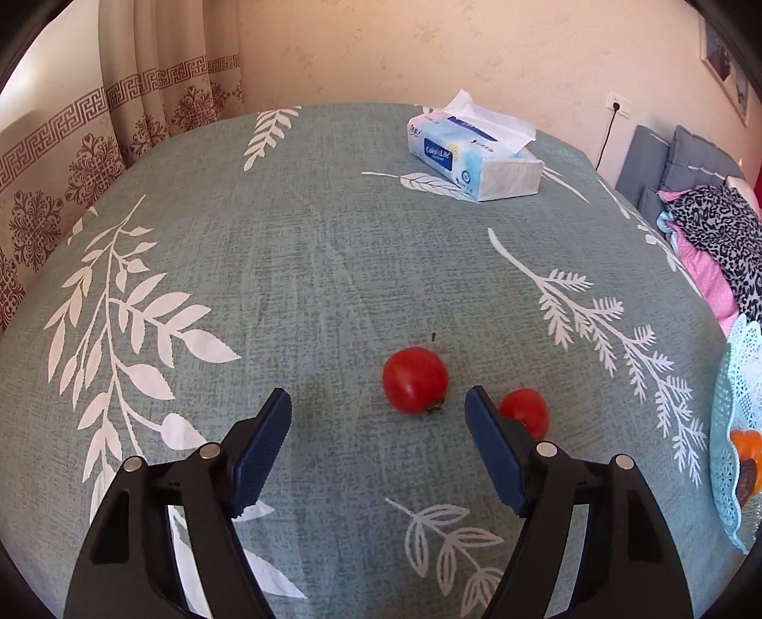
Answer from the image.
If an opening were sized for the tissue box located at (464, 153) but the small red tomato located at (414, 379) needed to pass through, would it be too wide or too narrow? Too wide
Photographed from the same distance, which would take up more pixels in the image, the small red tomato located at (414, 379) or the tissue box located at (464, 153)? The tissue box
